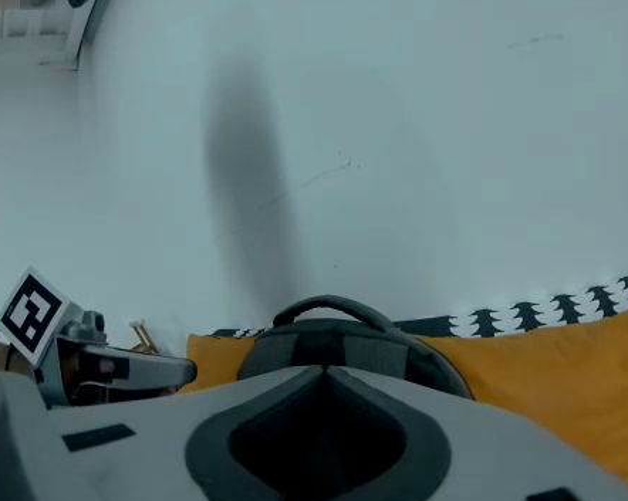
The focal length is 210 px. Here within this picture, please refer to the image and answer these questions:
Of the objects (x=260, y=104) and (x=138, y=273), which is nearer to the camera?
(x=260, y=104)

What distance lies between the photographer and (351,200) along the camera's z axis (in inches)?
13.84

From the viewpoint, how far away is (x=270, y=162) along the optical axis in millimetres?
405

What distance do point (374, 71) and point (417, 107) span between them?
8.6 centimetres

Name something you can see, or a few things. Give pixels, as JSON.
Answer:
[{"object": "backpack", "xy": [336, 339]}]

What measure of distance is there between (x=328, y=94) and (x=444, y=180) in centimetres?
22.7

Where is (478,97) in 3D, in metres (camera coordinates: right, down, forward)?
(0.217, -0.210, 0.210)

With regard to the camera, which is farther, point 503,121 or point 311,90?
point 311,90

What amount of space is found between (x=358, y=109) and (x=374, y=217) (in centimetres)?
17.3

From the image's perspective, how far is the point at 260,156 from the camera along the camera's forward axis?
1.351ft

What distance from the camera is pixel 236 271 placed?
567mm

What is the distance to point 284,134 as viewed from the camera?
14.59 inches

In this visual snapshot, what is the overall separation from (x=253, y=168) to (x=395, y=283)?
361 millimetres

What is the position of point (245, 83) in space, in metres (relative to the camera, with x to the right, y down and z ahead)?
(-0.143, -0.345, 0.373)

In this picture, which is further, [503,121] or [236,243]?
[236,243]

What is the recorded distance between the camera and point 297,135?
360mm

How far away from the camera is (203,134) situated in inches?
18.51

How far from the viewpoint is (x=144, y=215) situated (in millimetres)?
762
